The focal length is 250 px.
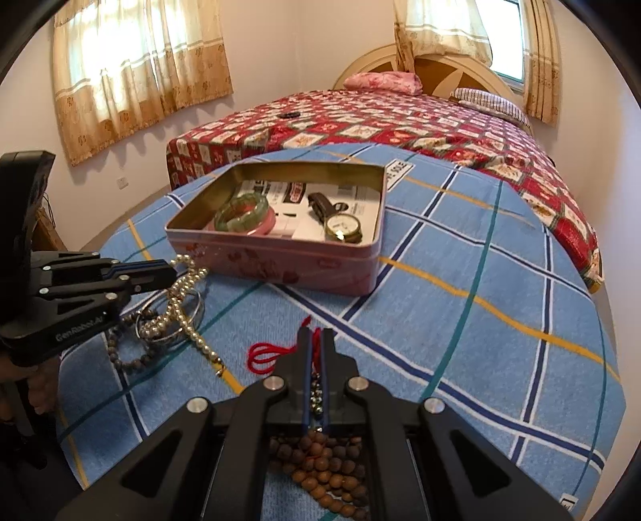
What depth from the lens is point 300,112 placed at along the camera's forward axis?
2.731 ft

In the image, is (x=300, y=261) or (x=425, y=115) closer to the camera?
(x=300, y=261)

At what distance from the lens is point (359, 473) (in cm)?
8.9

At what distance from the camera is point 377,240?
159 millimetres

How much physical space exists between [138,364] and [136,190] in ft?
6.64

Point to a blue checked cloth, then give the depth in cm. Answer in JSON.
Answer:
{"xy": [500, 320], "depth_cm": 14.6}

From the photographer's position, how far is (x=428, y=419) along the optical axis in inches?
2.30

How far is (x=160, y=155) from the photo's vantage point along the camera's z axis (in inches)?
61.34

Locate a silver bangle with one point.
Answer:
(192, 320)

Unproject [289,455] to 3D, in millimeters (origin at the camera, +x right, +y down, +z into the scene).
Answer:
(-11, 87, 94)

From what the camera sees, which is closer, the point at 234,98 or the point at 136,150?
the point at 136,150

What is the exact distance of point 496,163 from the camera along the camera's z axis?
0.35m

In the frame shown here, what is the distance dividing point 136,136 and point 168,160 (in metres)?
0.79

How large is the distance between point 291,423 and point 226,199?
29.7 cm

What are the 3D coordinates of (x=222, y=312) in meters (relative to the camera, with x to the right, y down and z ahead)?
(-0.073, 0.032, 0.188)

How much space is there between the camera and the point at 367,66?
1675mm

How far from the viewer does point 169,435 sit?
0.05 metres

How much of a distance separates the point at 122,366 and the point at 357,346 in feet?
0.62

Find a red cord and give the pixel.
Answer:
[264,354]

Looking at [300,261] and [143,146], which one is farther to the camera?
[143,146]
